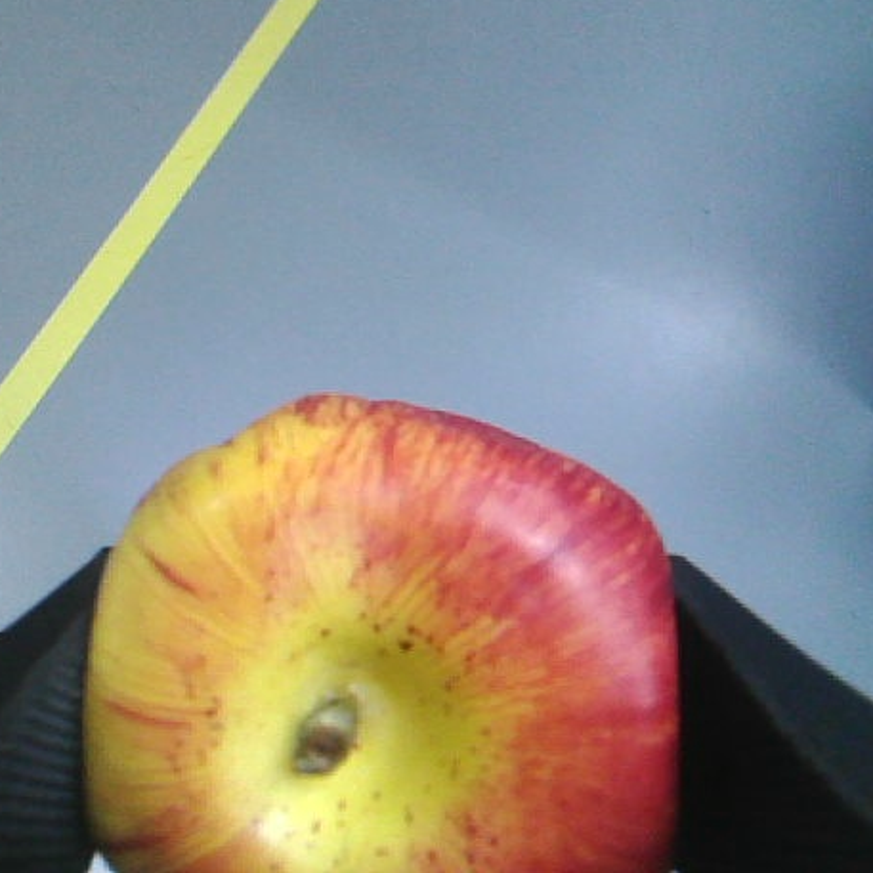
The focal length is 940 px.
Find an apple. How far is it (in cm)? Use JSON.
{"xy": [384, 635], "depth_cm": 9.2}
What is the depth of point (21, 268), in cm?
127.6
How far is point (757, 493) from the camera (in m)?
1.155
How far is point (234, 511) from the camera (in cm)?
9.5
